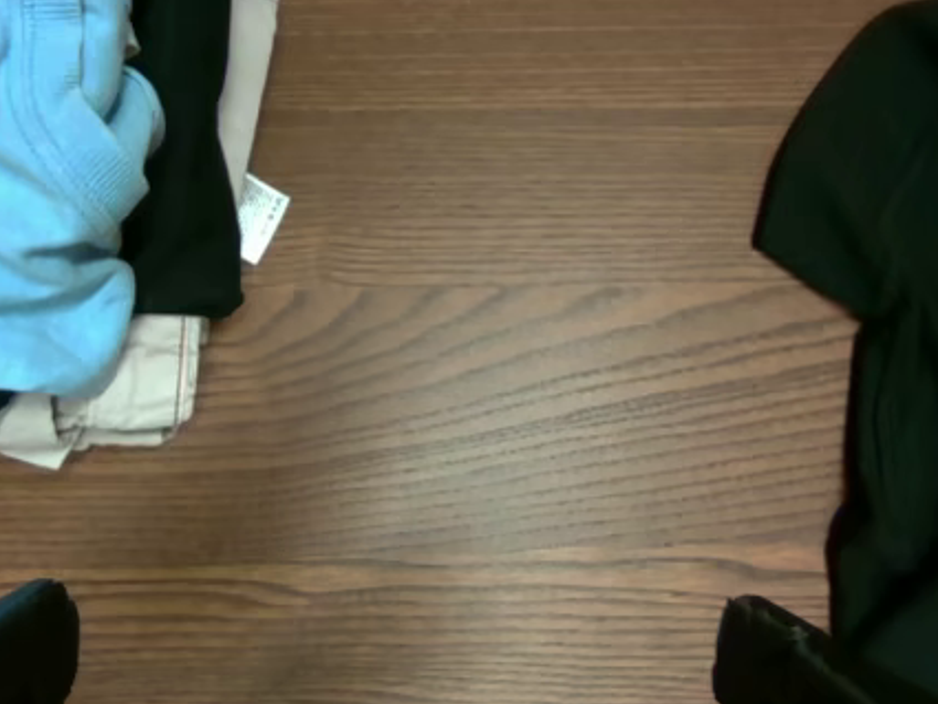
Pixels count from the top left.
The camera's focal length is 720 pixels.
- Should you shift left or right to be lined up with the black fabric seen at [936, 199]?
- right
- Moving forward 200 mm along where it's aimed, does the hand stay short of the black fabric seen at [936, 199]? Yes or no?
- yes
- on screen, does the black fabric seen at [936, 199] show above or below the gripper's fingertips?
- above
